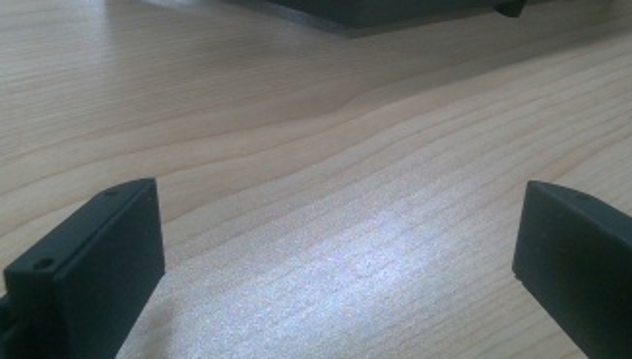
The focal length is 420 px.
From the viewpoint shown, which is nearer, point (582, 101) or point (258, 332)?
point (258, 332)

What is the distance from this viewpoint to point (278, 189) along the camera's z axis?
133 mm

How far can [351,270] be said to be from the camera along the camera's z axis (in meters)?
0.118

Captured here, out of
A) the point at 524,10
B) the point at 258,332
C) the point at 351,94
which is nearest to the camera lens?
the point at 258,332

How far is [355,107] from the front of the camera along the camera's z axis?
16.6 cm

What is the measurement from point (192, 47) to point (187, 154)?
0.207ft

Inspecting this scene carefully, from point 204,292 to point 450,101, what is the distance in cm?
12.6

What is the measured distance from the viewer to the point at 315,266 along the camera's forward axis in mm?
118

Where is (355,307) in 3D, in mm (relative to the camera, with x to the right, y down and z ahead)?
(10, 34, 111)

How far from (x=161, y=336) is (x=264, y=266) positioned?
3.1cm

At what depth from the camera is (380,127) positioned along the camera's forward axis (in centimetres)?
16.1

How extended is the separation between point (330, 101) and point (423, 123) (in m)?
0.037

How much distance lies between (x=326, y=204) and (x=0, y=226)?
0.091 m

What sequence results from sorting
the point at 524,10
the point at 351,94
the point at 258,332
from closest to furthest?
the point at 258,332, the point at 351,94, the point at 524,10

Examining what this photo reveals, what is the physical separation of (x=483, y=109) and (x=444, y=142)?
3.2 centimetres

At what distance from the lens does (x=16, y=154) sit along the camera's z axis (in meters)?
0.126

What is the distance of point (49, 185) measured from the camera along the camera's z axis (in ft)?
0.395

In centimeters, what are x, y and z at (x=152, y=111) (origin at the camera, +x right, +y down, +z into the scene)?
(-5.8, -2.4, 14.7)

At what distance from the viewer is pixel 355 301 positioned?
11.3cm

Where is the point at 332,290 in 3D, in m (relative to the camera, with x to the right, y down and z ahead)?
(0.004, 0.030, 0.114)

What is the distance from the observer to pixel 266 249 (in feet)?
0.389

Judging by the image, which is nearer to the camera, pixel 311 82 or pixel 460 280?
pixel 460 280

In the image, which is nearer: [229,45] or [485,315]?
[485,315]
